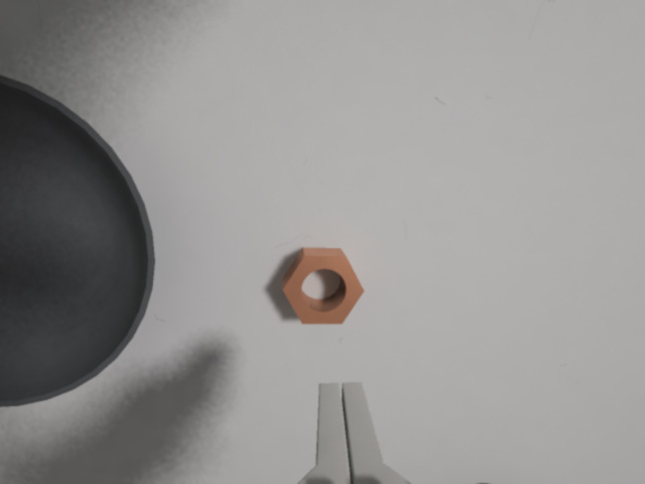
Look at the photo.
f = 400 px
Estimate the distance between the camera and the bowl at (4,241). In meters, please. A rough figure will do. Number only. 0.21
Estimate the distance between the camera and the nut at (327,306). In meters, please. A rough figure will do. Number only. 0.23
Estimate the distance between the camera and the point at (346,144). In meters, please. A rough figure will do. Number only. 0.22
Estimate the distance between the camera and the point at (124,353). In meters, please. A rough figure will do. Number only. 0.23
